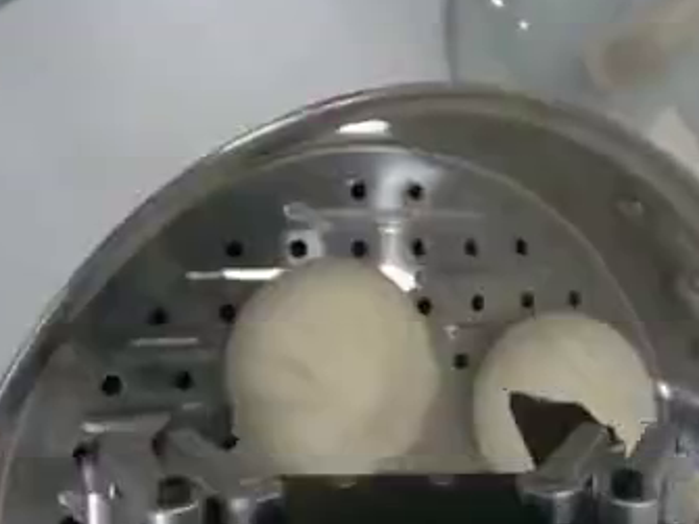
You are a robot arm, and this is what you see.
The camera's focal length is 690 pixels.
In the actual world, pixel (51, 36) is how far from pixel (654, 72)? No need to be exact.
0.42 metres.
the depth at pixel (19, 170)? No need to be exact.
0.37 metres.
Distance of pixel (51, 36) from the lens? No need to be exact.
0.38 metres.
